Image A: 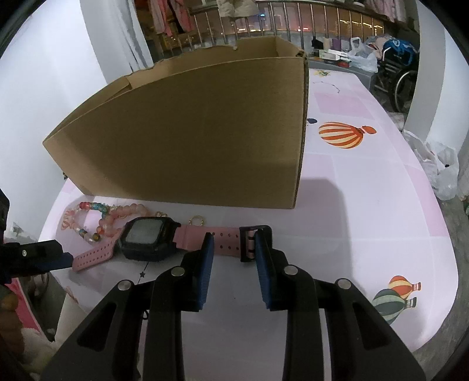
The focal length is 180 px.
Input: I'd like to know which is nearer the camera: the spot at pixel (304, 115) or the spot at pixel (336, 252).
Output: the spot at pixel (304, 115)
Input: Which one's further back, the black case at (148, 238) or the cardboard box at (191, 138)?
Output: the black case
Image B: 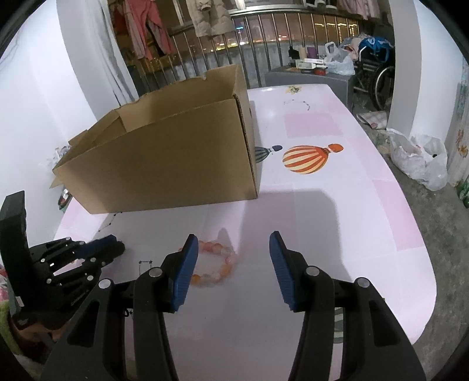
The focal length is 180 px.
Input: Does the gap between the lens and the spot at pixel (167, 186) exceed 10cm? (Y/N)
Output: Y
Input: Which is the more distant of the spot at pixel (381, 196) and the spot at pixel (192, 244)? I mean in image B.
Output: the spot at pixel (381, 196)
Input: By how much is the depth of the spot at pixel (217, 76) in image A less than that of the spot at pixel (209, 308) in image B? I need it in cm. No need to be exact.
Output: 6cm
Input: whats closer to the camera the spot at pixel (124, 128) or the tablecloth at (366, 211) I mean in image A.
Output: the spot at pixel (124, 128)
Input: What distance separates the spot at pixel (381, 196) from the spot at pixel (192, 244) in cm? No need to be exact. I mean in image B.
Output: 20cm
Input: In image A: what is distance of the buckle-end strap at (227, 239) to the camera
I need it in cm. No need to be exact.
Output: 12cm
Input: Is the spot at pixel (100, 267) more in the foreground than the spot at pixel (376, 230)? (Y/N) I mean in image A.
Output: N
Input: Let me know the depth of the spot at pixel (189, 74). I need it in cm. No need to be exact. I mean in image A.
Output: 6cm
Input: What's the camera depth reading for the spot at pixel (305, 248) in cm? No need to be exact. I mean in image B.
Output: 14cm
